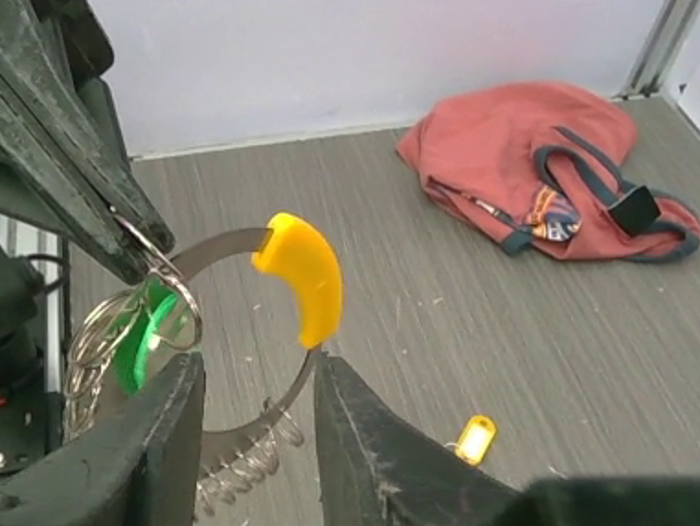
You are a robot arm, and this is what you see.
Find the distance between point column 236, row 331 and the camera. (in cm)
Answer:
63.0 cm.
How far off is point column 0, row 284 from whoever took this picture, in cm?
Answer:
47.8 cm.
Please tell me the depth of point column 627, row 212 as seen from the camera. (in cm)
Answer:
70.6 cm.
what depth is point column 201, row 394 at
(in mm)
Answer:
136 mm.
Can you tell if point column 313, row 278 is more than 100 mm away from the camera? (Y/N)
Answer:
Y.
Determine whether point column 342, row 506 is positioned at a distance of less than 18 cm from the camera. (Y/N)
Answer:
Y.
